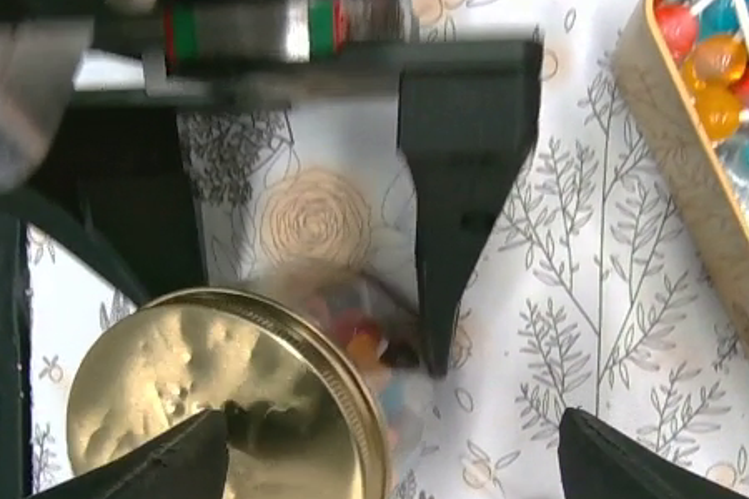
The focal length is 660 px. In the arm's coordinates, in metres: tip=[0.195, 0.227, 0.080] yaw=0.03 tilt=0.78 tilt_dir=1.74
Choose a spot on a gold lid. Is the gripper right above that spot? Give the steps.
Gold lid: at (308, 484)
Spot straight below the gripper: (394, 425)
Gap right in the picture ≈ -0.018 m
Gap up in the picture ≈ -0.013 m
Picture right, in the arm's axes = (cos(yaw), sin(yaw)) = (cos(0.03), sin(0.03)) = (1.000, 0.030)
Picture up, in the arm's axes = (-sin(yaw), cos(yaw)) = (-0.030, 1.000)
Move = gap right × picture right + gap up × picture up = -0.018 × (1.000, 0.030) + (-0.013) × (-0.030, 1.000) = (-0.018, -0.014) m
New position = tip + move = (0.195, 0.227) + (-0.018, -0.014) = (0.177, 0.213) m
Distance to move = √((-0.018)² + (-0.014)²) = 0.023 m
Lined up (within 0.02 m)? 0.023 ≥ 0.02, so no
